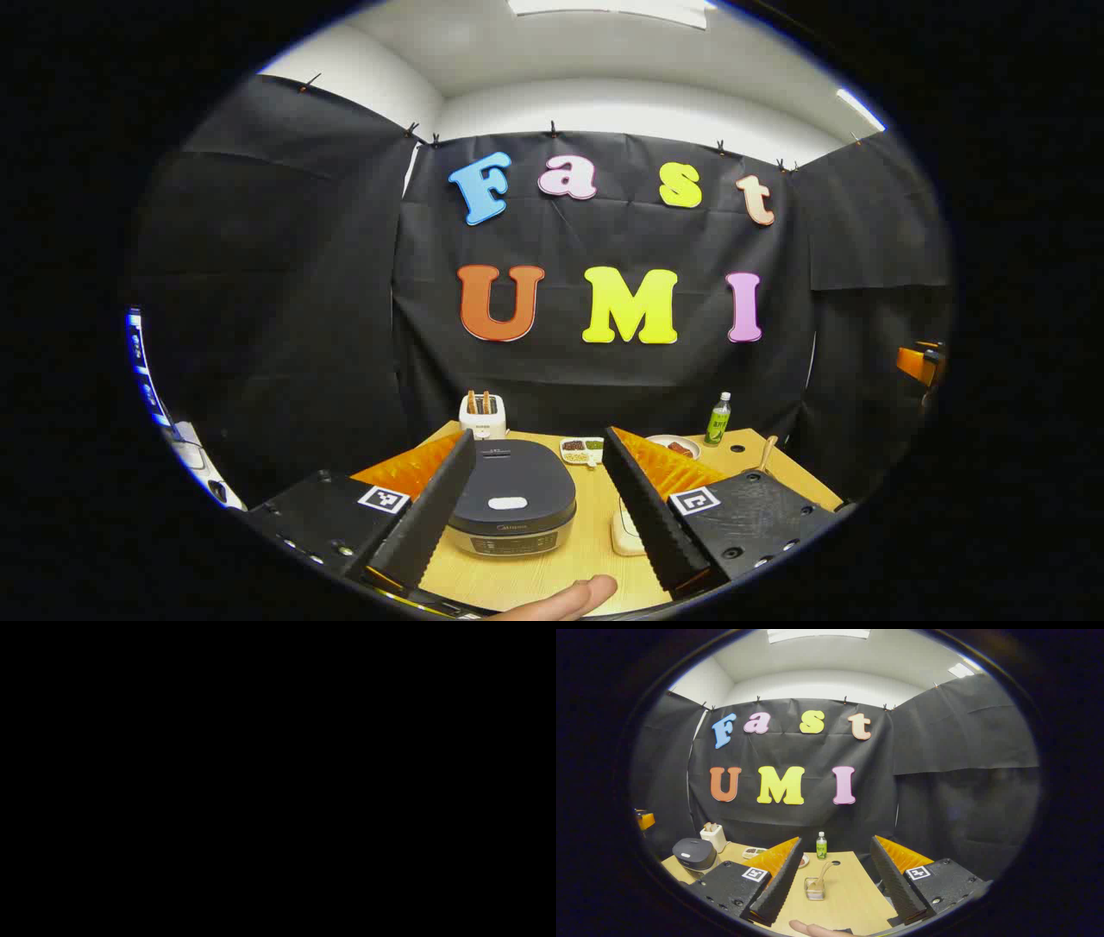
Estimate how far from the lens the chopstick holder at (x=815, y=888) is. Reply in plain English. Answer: From where the picture was taken, the chopstick holder at (x=815, y=888) is about 15.4 inches away.
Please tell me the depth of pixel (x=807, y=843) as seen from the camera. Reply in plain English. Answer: The z-distance from the camera to pixel (x=807, y=843) is 38.2 inches.
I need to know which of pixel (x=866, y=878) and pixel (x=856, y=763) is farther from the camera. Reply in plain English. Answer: When pixel (x=866, y=878) and pixel (x=856, y=763) are compared by camera distance, the farther is pixel (x=856, y=763).
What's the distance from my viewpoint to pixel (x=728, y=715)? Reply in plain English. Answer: Pixel (x=728, y=715) lies at roughly 34.6 inches from the camera.
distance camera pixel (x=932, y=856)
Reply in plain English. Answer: Seen from the camera, pixel (x=932, y=856) lies at a depth of 23.7 inches.
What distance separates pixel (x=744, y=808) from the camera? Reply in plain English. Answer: In this image, the depth of pixel (x=744, y=808) is roughly 35.2 inches.
